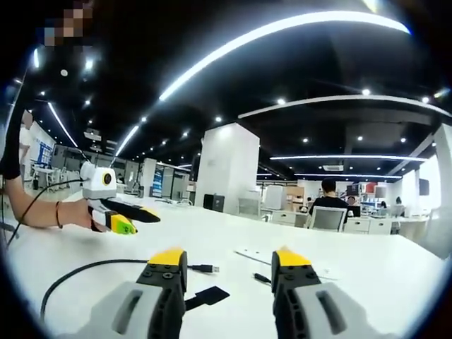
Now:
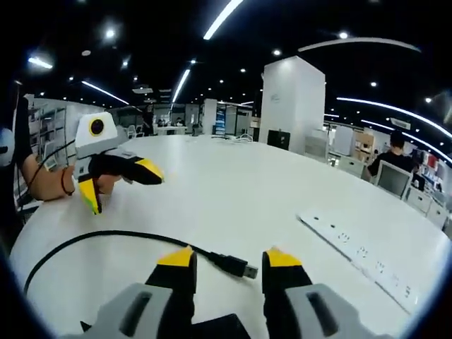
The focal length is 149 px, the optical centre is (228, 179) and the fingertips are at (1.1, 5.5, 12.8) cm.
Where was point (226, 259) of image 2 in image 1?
[198, 266]
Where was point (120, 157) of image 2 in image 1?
[123, 203]
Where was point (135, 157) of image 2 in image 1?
[135, 205]
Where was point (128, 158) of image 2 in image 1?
[131, 205]
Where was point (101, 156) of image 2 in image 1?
[107, 201]
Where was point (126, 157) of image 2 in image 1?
[129, 205]
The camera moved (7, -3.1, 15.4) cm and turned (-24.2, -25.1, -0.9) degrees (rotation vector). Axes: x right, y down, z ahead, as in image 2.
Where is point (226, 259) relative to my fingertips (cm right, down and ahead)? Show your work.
In image 1: (198, 266)
Lens distortion: too large to triangulate
Depth by eye ≈ 13.0 cm
Right of the camera ≈ -0.2 cm
Down from the camera ≈ 7.7 cm
From the fingertips = (right, down, depth) − fingertips = (-0.2, 7.7, 13.0) − (1.1, 5.5, 12.8) = (-1.3, 2.2, 0.2) cm
Between the fingers? no
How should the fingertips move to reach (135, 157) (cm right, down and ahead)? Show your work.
In image 1: (135, 205)
Lens distortion: noticeable, but triangulation still works here
Corrected for the turn = (135, 205) rotated by (24.2, 25.1, 0.9) degrees = (210, 140)
Disparity in x = 210 − 135 = 75 px
Pixels from centre = 210 − 228 = -18 px
Depth = (focal length × move right − pixels from centre × move ahead) ÷ disparity = (149 × 7 − (-18) × 15.4) ÷ 75 = (1043 − (-277.2)) ÷ 75 = 1320.2 ÷ 75 = 17.6 cm
Right of the camera ≈ -12.8 cm
Down from the camera ≈ -3.1 cm
From the fingertips = (right, down, depth) − fingertips = (-12.8, -3.1, 17.6) − (1.1, 5.5, 12.8) = (-13.9, -8.6, 4.8) cm
Between the fingers? no
